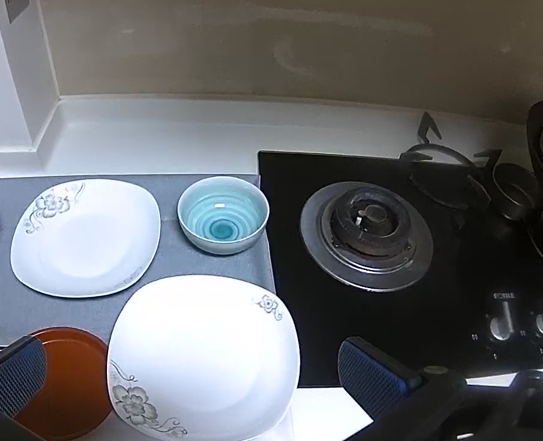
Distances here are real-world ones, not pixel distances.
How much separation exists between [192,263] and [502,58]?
0.668 m

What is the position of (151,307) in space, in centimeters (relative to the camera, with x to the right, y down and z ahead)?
(-14.3, 10.5, 52.3)

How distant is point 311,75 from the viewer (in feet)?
2.475

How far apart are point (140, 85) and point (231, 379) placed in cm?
52.1

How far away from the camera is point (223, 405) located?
470mm

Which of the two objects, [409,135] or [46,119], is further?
[409,135]

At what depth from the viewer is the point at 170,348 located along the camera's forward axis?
0.504 m

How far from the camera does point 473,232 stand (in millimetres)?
688

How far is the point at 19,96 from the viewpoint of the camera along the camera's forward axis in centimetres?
58.0

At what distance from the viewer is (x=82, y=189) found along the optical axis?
62.4 cm

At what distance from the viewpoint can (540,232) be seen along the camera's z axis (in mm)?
693

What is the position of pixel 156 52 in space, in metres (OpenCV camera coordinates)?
(-0.183, -0.283, 0.698)

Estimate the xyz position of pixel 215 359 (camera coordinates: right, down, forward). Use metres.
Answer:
(-0.062, 0.162, 0.505)

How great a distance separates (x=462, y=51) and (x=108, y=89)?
0.640 metres

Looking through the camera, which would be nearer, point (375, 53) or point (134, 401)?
point (134, 401)

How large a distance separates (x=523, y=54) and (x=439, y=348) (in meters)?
0.571

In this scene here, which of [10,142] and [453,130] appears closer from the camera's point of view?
[10,142]

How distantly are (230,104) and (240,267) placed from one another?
320 mm

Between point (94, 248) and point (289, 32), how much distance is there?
0.453m

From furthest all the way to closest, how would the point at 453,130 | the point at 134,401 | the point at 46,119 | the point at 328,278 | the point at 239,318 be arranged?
the point at 453,130 > the point at 46,119 > the point at 328,278 > the point at 239,318 > the point at 134,401

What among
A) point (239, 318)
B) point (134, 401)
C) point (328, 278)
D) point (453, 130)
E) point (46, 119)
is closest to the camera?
point (134, 401)

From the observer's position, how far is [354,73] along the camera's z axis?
753mm

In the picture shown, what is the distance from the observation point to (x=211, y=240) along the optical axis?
562 millimetres
